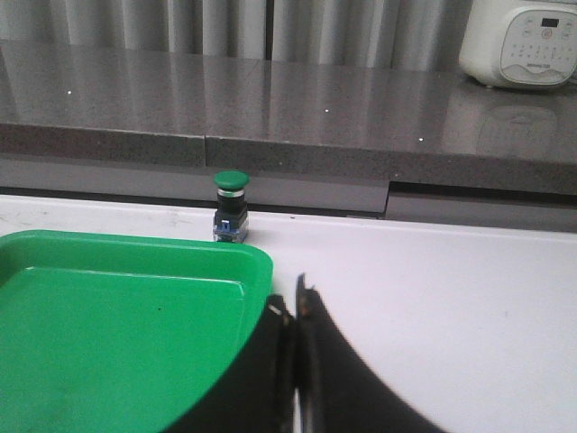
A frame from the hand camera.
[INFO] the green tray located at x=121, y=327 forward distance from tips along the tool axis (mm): 205
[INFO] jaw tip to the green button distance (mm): 356
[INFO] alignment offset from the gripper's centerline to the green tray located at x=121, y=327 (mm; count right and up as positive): (-137, -147)
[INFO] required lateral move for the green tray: left
